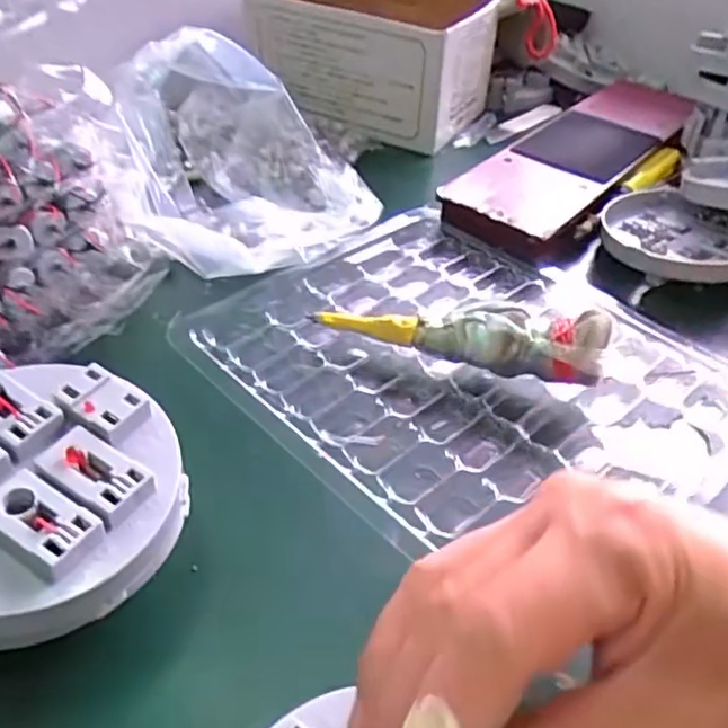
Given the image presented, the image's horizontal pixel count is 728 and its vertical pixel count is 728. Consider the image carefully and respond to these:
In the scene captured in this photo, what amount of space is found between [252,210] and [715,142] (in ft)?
1.10

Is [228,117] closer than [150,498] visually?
No

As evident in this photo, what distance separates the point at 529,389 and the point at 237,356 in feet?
0.50

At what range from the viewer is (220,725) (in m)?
0.25

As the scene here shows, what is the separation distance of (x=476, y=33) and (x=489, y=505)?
40.2 cm

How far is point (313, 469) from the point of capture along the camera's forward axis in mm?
309

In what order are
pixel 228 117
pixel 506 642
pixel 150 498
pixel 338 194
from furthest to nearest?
pixel 228 117 > pixel 338 194 > pixel 150 498 > pixel 506 642

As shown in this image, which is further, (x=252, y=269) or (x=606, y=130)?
(x=606, y=130)

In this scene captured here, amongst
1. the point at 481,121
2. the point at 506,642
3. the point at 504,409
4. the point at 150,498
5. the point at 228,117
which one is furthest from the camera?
the point at 481,121

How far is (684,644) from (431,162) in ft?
1.49

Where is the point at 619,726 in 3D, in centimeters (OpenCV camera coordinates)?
(6.2, 8.8, 17.0)

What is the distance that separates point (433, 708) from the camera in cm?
15.8

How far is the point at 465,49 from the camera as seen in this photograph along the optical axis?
546mm

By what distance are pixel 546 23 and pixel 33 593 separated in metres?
0.60

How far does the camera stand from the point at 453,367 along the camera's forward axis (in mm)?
360

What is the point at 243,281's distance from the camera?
42.0 cm

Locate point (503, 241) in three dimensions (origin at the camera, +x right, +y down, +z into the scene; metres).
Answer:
(0.088, -0.077, 0.444)

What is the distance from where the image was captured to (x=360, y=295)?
41.2 centimetres

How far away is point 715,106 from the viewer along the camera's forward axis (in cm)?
51.3

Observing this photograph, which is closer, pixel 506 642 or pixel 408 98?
pixel 506 642

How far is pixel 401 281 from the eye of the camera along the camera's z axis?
1.411ft

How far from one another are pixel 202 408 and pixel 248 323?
6.5 centimetres

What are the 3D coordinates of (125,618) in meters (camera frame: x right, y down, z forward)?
(-0.090, 0.096, 0.264)
